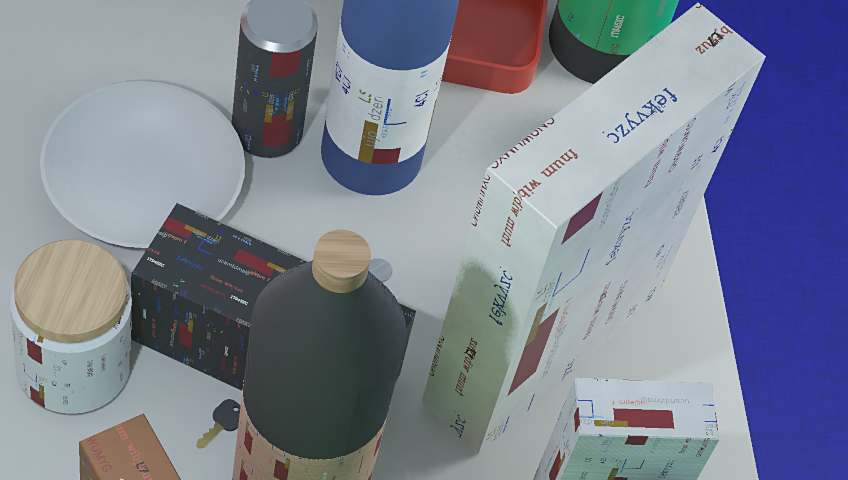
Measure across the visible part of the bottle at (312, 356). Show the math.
True size ≈ 8.4 cm
Edge pixels: (248, 349), (398, 367)
Size in the image = √((398 - 248)² + (367 - 349)²) = 151 px
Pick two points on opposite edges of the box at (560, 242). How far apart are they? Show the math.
True size ≈ 28.3 cm
Edge pixels: (435, 353), (761, 65)
Size in the image = √((761 - 435)² + (353 - 65)²) = 435 px
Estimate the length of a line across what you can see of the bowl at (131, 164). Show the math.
True size ≈ 14.2 cm
Edge pixels: (49, 196), (232, 126)
Size in the image = √((232 - 49)² + (196 - 126)²) = 196 px
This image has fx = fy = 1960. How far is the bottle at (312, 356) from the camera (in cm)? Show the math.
Distance from the camera = focal length × true size / size in the image = 1960 × 8.4 / 151 = 109.0 cm
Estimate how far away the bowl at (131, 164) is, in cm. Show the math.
Distance from the camera = focal length × true size / size in the image = 1960 × 14.2 / 196 = 142.0 cm
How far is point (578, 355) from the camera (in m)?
1.360
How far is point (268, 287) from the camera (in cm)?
110.5
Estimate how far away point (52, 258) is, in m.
1.249
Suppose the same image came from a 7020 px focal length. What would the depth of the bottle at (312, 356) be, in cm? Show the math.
Distance from the camera = focal length × true size / size in the image = 7020 × 8.4 / 151 = 390.5 cm
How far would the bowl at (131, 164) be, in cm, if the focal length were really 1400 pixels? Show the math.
Distance from the camera = focal length × true size / size in the image = 1400 × 14.2 / 196 = 101.4 cm
